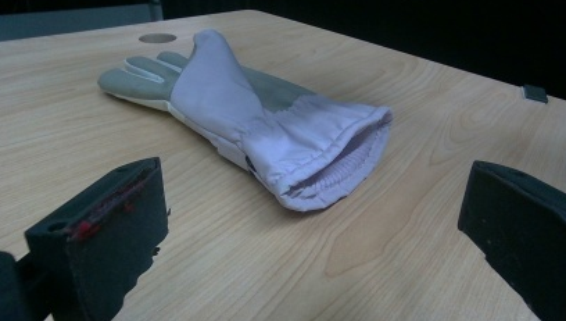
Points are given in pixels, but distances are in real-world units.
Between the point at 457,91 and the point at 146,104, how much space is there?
32.1cm

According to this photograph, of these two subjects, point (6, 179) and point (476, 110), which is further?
point (476, 110)

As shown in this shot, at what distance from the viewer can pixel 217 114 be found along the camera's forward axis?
0.196m

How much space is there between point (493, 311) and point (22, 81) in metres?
0.401

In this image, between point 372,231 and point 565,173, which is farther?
point 565,173

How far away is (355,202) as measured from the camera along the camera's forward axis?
0.184 metres

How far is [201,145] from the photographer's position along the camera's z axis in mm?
222

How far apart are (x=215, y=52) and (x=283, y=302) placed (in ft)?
0.626

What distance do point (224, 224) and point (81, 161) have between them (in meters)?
0.112

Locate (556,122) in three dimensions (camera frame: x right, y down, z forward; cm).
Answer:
(26.3, -3.6, 28.6)

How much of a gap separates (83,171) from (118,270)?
6.03 inches

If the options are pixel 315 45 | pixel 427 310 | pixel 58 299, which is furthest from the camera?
pixel 315 45

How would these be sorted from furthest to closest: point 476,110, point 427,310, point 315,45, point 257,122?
point 315,45 > point 476,110 > point 257,122 > point 427,310

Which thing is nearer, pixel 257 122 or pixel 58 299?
pixel 58 299

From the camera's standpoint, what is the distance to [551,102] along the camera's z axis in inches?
12.74

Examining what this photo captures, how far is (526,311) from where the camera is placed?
135 mm

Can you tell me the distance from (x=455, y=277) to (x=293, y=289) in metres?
0.081

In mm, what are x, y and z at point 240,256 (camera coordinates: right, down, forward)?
(-21, 47, 148)

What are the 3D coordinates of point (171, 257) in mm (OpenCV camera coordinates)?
(-54, 47, 145)

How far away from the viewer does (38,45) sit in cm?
36.6

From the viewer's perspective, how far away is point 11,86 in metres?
0.274

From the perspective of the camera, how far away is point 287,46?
42.7 cm

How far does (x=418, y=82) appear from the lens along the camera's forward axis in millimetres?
348
